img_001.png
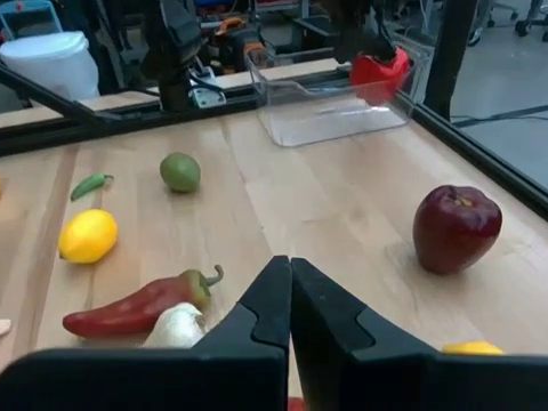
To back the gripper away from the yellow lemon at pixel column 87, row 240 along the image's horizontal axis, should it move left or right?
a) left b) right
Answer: b
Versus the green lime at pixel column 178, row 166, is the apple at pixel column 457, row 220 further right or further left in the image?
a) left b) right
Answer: b
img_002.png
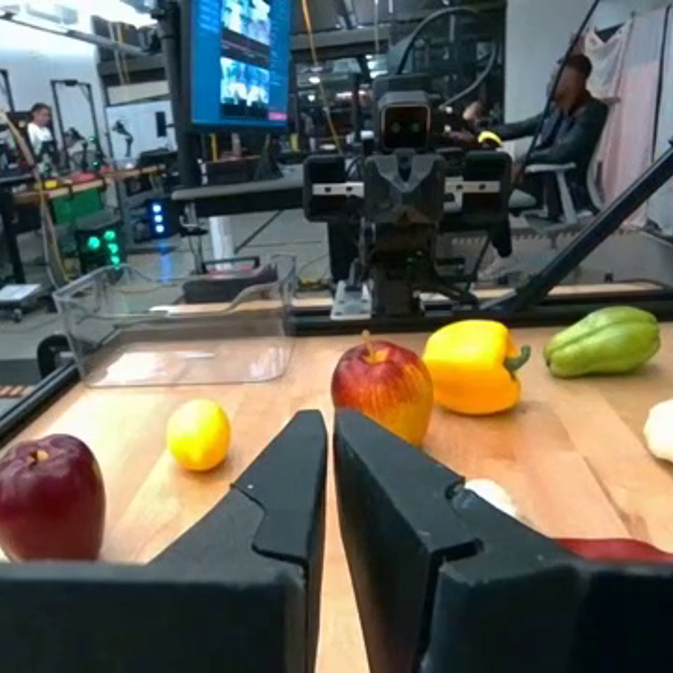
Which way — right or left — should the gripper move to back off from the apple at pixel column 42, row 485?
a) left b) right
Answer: b
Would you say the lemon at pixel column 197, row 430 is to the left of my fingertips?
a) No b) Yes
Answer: b
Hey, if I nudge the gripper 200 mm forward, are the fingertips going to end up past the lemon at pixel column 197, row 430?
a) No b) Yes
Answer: a
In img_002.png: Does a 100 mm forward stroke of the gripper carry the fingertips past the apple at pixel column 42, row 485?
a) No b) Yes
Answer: a
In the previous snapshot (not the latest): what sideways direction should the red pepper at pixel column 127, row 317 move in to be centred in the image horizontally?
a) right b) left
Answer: a
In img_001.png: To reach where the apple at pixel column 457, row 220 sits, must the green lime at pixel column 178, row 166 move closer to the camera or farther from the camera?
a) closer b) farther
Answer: a
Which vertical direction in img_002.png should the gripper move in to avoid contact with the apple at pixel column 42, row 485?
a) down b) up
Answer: b
